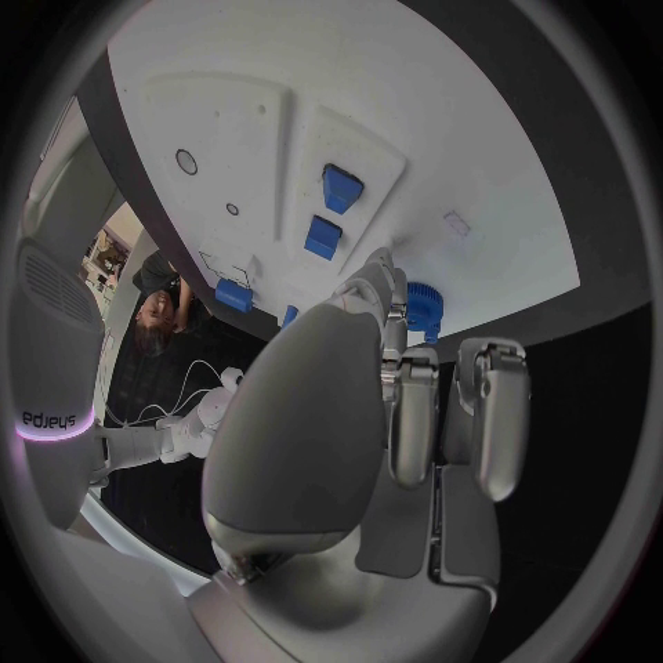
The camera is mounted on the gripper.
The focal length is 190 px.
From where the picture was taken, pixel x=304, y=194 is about 10.6 cm away.
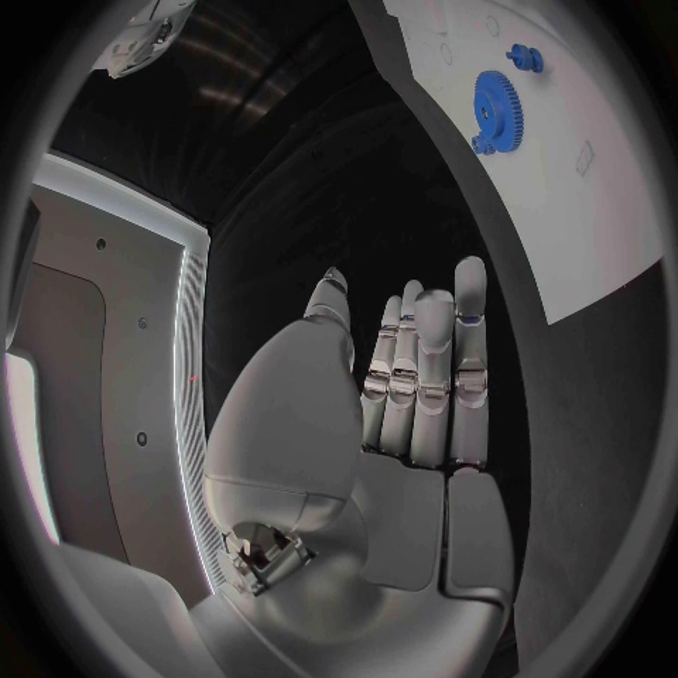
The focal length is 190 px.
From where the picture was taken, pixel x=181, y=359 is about 102.0 cm away.
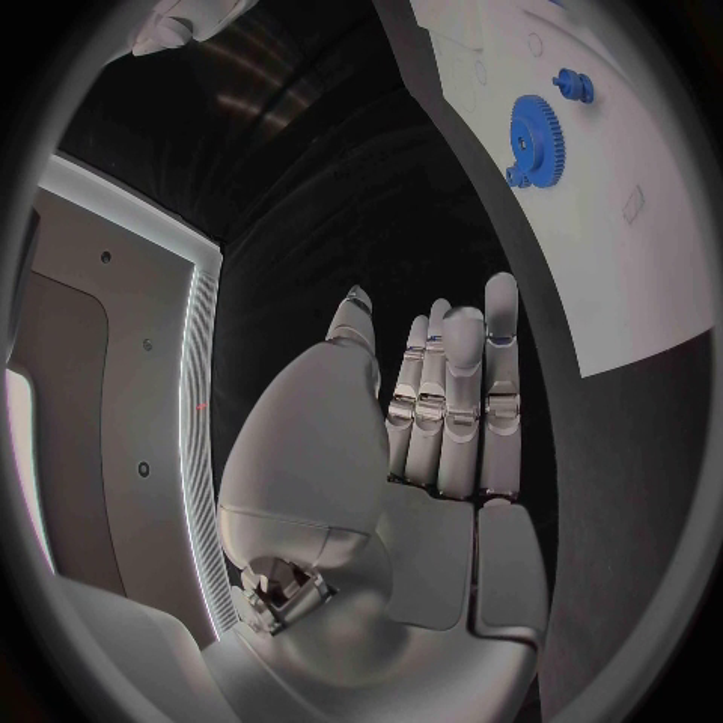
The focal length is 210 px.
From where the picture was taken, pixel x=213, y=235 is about 118.3 cm away.
